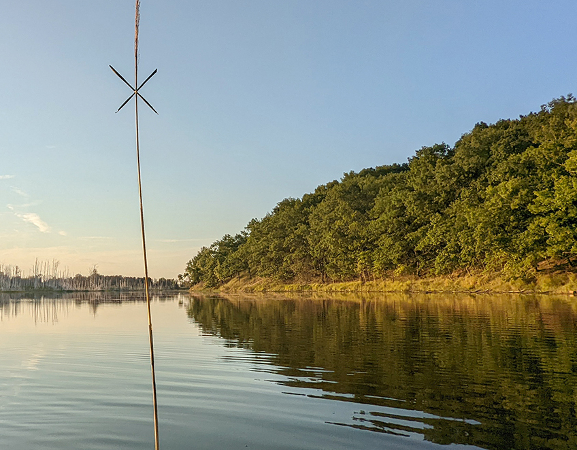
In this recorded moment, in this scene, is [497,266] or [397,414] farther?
[497,266]

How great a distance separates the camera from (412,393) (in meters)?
13.0

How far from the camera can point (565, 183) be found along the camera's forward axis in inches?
2298

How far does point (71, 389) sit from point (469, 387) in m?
11.1

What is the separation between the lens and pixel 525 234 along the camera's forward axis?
62196 millimetres

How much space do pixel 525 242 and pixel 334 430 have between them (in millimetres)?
57846

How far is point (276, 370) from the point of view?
16841mm

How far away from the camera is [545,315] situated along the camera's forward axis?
33.6 m

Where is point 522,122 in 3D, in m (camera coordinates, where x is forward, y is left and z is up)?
(84.60, -36.15, 16.08)

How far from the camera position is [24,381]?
576 inches

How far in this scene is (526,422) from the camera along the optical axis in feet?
34.5

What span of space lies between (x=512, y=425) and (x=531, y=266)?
193ft

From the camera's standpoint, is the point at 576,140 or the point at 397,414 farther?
the point at 576,140

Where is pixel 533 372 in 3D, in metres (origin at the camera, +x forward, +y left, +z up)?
(15.75, -7.17, -4.46)

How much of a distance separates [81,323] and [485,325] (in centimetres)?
2962

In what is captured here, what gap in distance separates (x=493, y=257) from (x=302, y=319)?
39.5m

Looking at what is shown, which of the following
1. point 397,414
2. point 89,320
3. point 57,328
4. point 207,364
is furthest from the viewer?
point 89,320

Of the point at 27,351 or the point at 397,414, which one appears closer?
the point at 397,414

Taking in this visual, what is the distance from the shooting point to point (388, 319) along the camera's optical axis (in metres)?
34.0

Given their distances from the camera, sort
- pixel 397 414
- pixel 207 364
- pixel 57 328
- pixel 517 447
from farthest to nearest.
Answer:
pixel 57 328 > pixel 207 364 > pixel 397 414 > pixel 517 447

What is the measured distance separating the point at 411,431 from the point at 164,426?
5.00 meters

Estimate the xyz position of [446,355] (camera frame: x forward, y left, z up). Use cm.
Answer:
(1894, -566, -486)

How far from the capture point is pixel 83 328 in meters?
33.8
